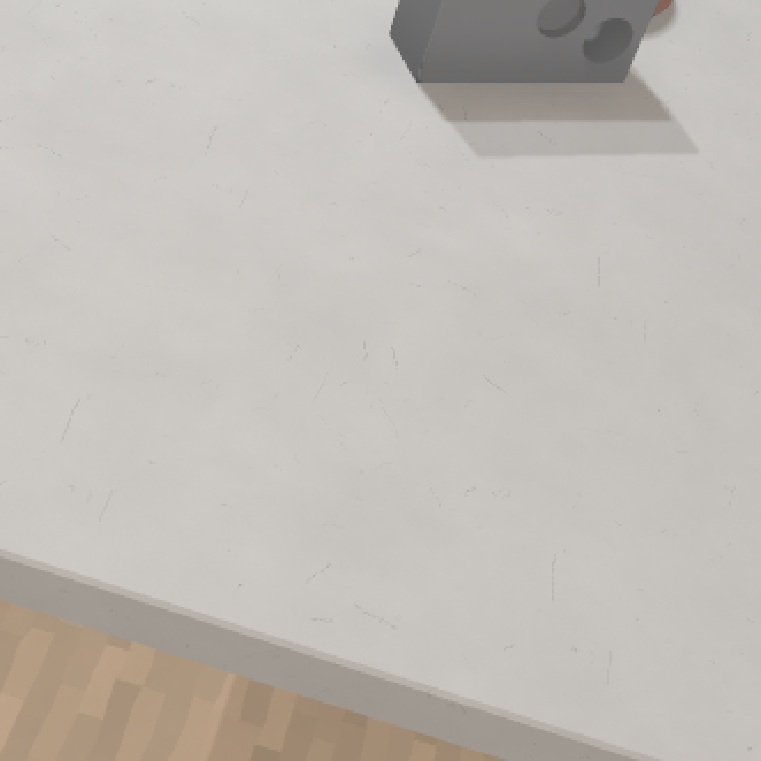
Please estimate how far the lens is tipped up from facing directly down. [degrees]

47

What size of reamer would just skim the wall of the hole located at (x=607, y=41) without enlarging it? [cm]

3.3

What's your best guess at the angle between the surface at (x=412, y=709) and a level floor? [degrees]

90

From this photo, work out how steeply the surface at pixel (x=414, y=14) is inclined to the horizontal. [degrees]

90

